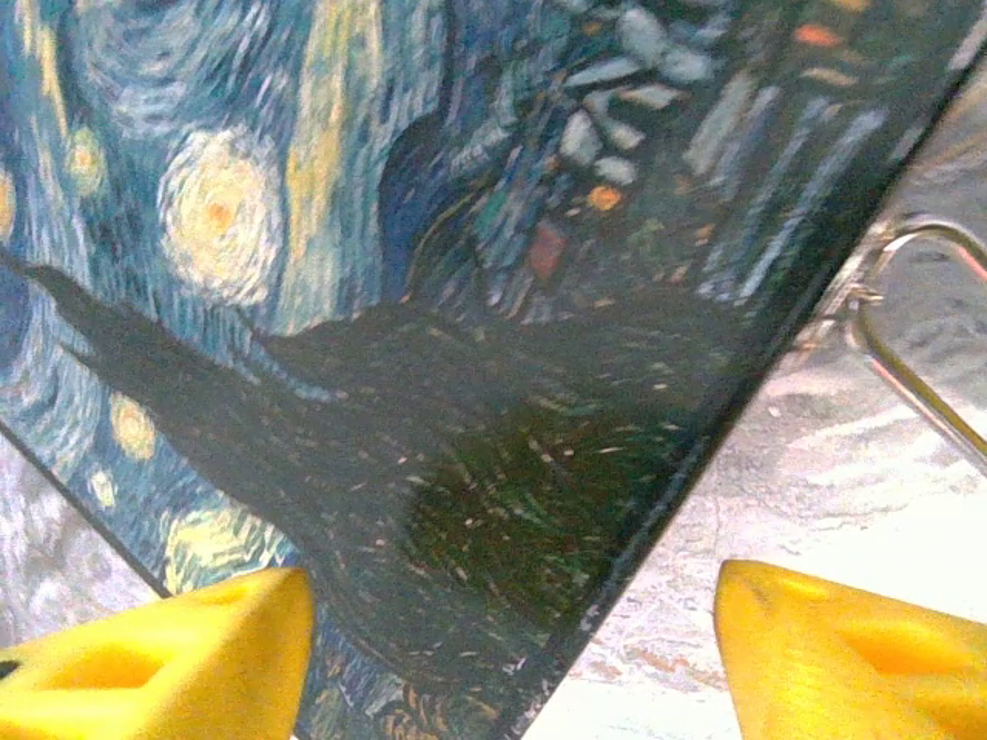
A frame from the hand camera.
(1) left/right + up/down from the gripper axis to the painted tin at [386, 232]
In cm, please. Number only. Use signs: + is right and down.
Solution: -1.9, -5.2
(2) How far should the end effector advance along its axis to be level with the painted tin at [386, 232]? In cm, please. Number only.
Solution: 2.1
